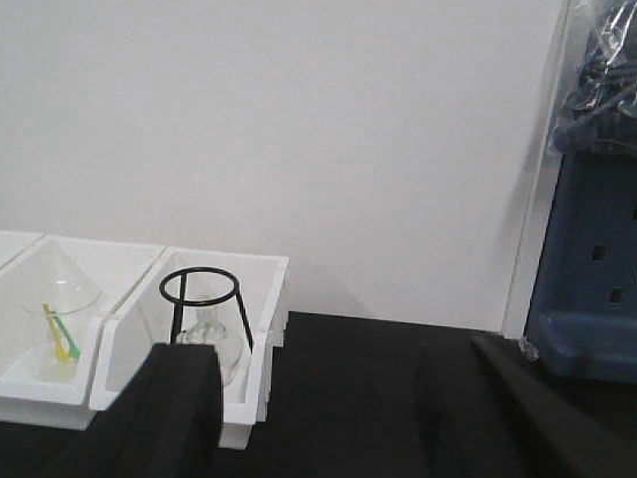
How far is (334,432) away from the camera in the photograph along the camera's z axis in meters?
0.588

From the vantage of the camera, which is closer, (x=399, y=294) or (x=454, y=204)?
(x=454, y=204)

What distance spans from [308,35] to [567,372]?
0.489 metres

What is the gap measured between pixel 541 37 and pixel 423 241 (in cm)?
27.5

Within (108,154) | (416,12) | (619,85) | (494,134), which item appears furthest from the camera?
(108,154)

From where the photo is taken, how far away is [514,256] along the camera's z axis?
73.9 centimetres

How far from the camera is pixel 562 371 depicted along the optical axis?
667 mm

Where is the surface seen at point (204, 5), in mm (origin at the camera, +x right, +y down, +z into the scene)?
(-131, -268, 656)

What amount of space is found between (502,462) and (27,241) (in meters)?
0.742

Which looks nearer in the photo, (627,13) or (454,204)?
(627,13)

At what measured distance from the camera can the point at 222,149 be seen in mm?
722

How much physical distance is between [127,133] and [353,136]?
0.286 m

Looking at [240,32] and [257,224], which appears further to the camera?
[257,224]

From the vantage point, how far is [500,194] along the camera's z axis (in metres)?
0.710

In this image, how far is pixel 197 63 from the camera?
0.683m

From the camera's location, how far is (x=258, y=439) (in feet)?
1.886

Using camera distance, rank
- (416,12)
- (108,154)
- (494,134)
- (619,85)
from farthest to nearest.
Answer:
(108,154), (494,134), (416,12), (619,85)

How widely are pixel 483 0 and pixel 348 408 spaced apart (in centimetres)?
46.8

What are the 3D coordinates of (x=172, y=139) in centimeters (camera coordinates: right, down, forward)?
(-18.5, -12.5, 72.4)

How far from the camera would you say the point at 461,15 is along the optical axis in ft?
2.080

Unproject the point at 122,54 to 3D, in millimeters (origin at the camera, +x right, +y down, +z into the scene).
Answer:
(-235, -221, 688)

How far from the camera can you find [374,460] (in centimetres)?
55.6

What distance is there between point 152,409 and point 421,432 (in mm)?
49
